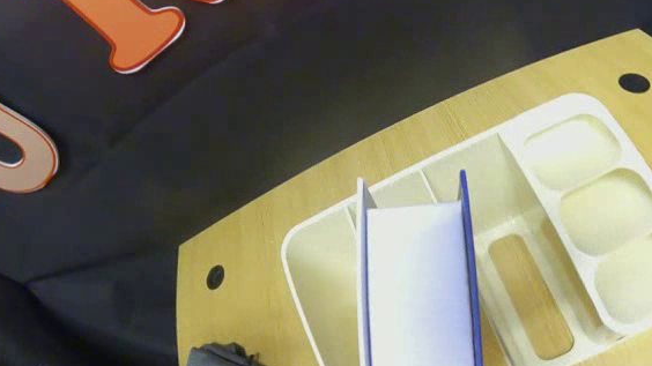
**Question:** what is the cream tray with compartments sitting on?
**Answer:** the cream tray is sitting on a light wooden table.

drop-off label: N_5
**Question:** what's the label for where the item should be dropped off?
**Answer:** N_5

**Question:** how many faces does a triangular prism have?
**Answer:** five faces

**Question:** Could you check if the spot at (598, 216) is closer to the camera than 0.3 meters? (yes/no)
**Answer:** yes

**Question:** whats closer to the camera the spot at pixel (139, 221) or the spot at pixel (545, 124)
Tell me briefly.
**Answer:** Looks like the spot at pixel (545, 124).

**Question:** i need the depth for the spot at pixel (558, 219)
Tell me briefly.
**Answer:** Depth: 0.229 meters.

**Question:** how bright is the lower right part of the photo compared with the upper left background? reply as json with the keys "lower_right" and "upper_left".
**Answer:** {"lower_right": "bright", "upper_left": "dark"}

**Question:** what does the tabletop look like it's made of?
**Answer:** light-coloured wood

